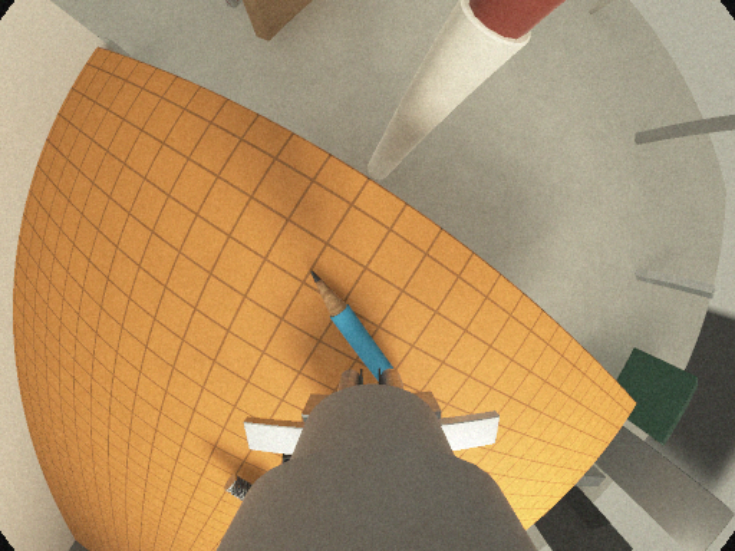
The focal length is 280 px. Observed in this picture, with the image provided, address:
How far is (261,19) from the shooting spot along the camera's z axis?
2.397ft

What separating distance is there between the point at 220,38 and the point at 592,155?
2.101 meters

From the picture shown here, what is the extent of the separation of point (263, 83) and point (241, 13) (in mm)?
521

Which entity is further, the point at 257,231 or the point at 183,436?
the point at 183,436

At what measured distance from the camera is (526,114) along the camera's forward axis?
1081 millimetres

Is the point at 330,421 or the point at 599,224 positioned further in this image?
the point at 599,224

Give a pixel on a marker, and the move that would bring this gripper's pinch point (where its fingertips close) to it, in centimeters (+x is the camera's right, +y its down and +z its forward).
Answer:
[352,329], offset (-1.4, -2.4, 5.3)

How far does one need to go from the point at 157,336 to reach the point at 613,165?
2169 millimetres

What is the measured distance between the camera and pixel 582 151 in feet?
3.759

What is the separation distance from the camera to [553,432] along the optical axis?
0.302 metres

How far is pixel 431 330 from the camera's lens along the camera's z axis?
24.8 centimetres

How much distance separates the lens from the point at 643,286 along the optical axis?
137.3 cm

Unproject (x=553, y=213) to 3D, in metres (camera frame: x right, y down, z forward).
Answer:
(0.948, -0.318, 1.177)

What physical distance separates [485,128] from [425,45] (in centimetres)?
50.1

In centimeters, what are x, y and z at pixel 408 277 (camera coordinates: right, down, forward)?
(3.5, 0.2, 23.7)

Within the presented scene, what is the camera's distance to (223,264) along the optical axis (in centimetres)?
21.8

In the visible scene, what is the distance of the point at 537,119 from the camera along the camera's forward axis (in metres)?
1.091

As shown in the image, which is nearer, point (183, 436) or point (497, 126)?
point (183, 436)
